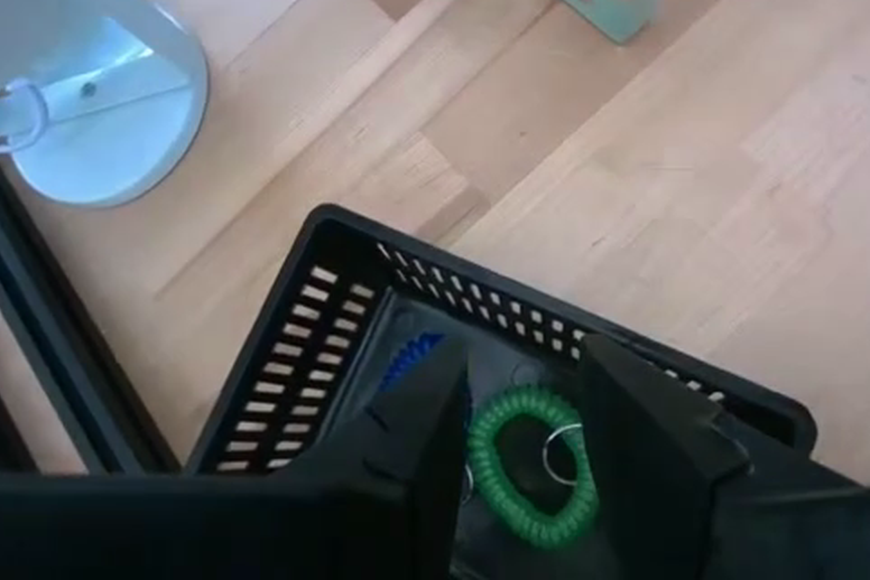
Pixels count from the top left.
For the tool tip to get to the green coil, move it 0.015 m to the right, 0.094 m down and 0.055 m forward.
